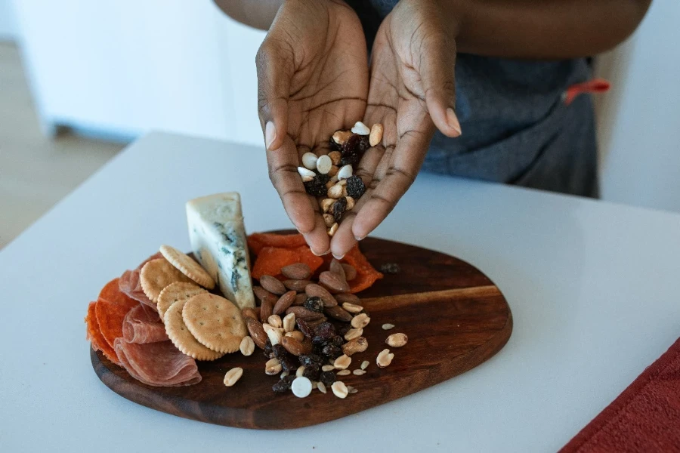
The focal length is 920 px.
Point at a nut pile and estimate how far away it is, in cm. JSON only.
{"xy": [338, 171], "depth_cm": 75.7}
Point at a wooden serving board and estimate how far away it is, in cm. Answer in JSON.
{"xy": [402, 301], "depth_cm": 72.8}
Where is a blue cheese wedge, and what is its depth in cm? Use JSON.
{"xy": [221, 244], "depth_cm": 71.2}
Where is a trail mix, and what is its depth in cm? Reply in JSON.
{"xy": [310, 329], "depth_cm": 68.8}
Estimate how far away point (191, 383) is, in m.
0.653
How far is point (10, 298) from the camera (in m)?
0.750
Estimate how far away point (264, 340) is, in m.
0.681
